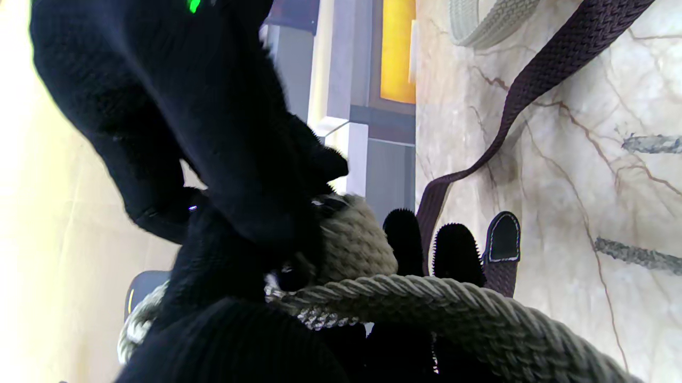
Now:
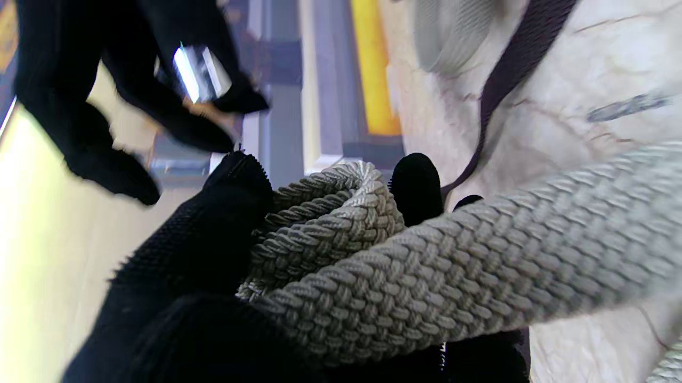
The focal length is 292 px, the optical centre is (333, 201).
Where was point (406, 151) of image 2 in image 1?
[417, 123]
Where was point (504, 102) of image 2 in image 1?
[533, 103]
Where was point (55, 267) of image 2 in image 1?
[42, 202]
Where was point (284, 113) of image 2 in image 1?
[293, 59]
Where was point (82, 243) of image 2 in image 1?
[70, 180]
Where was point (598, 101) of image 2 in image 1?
[639, 128]
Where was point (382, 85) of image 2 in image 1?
[404, 43]
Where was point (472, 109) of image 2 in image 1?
[498, 96]
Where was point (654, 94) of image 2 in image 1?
out of view
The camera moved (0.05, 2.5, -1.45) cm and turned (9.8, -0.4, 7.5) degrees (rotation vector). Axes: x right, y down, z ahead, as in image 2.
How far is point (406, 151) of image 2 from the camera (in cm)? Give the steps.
Match in image 1: (417, 123)
Lens distortion: small
Without the rotation = (417, 123) rotated by (-9.8, 0.4, -7.5) degrees = (409, 164)
Shift in y = 164 - 151 = 13 px
Pixels from centre = 164 - 201 = -37 px
Depth = (focal length · move down - pixels from centre · move ahead) / shift = (292 · 2.5 - (-37) · (-1.45)) / 13 = (730 - 53.65) / 13 = 676.35 / 13 = 52.0 cm
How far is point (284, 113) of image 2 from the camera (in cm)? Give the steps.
Match in image 1: (293, 59)
Lens distortion: small
Without the rotation = (293, 59) rotated by (-9.8, 0.4, -7.5) degrees = (284, 122)
Shift in y = 122 - 113 = 9 px, too small to triangulate
Depth ≈ 50.9 cm
